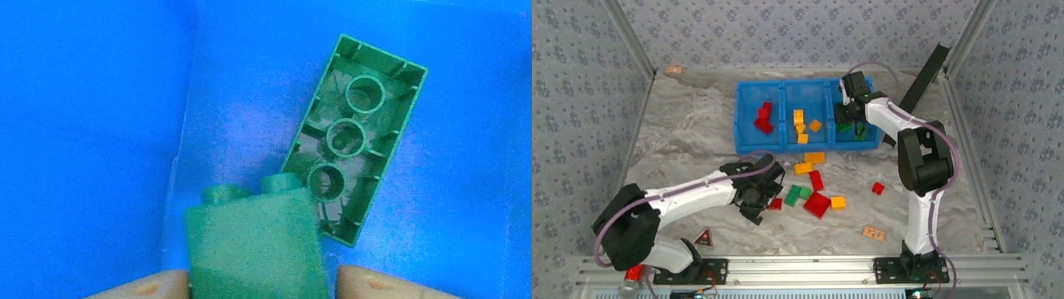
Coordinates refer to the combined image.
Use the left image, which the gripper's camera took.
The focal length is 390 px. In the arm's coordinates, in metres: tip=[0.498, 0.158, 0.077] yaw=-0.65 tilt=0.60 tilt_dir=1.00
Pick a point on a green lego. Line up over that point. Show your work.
Green lego: at (257, 283)
Spot straight below the gripper: (263, 286)
Gap right in the picture: about -0.001 m
Gap up in the picture: about 0.002 m
Picture right, in the arm's axes = (cos(yaw), sin(yaw)) = (cos(-0.65), sin(-0.65)) = (0.796, -0.605)
Picture up, in the arm's axes = (-sin(yaw), cos(yaw)) = (0.605, 0.796)
Move = gap right * picture right + gap up * picture up = -0.001 * (0.796, -0.605) + 0.002 * (0.605, 0.796) = (0.000, 0.002) m
Goal = tip + move = (0.498, 0.158) + (0.000, 0.002) = (0.498, 0.160) m
Length of the move = sqrt(0.000^2 + 0.002^2) = 0.002 m
Lined up before the move (within 0.02 m)? 0.002 < 0.02, so yes
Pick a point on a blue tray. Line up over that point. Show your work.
Blue tray: at (61, 102)
Spot straight below the gripper: (263, 286)
Gap right in the picture: about -0.036 m
Gap up in the picture: about 0.039 m
Picture right, in the arm's axes = (cos(yaw), sin(yaw)) = (cos(-0.65), sin(-0.65)) = (0.796, -0.605)
Picture up, in the arm's axes = (-sin(yaw), cos(yaw)) = (0.605, 0.796)
Move = gap right * picture right + gap up * picture up = -0.036 * (0.796, -0.605) + 0.039 * (0.605, 0.796) = (-0.005, 0.053) m
Goal = tip + move = (0.498, 0.158) + (-0.005, 0.053) = (0.493, 0.211) m
Length of the move = sqrt((-0.005)^2 + 0.053^2) = 0.053 m
Lined up before the move (within 0.02 m)? 0.053 >= 0.02, so no
